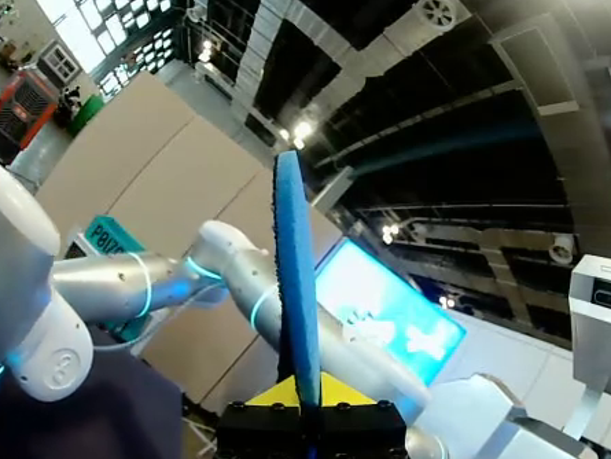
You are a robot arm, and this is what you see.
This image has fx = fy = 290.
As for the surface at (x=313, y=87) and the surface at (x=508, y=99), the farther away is the surface at (x=313, y=87).
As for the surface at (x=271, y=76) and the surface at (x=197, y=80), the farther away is the surface at (x=197, y=80).
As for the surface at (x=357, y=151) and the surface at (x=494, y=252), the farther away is the surface at (x=357, y=151).
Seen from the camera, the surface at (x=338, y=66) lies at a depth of 5.6 metres.
